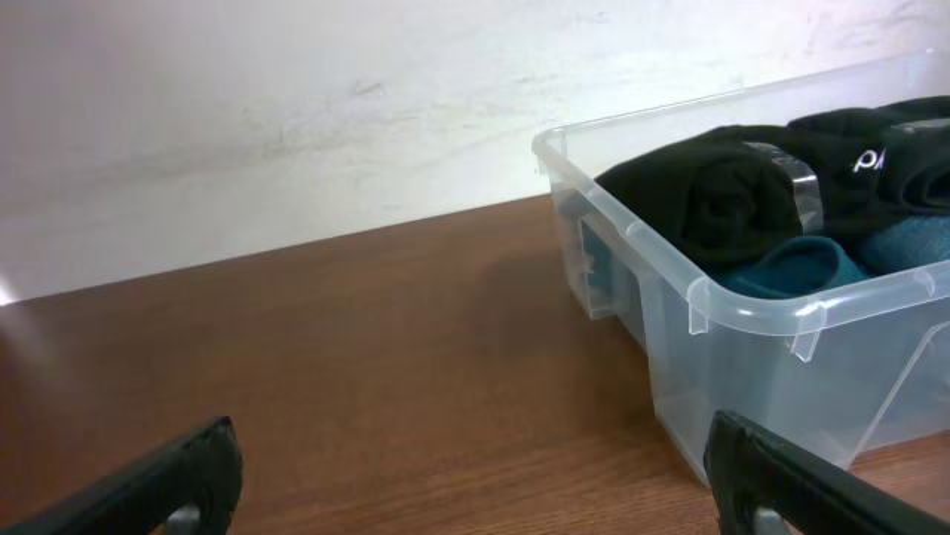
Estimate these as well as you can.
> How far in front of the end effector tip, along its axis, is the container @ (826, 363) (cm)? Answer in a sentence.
That'd be 9.1 cm.
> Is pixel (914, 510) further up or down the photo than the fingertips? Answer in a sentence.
In the photo, pixel (914, 510) appears further down.
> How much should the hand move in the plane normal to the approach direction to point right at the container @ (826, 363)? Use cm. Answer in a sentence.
Move 14.6 cm right and 5.1 cm down.
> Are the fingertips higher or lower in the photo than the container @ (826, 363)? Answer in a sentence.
The fingertips are lower in the photo.
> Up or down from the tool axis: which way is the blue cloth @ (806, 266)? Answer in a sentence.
Go down.
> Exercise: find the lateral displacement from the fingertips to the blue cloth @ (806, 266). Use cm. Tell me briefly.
Close to 17.3 cm right.
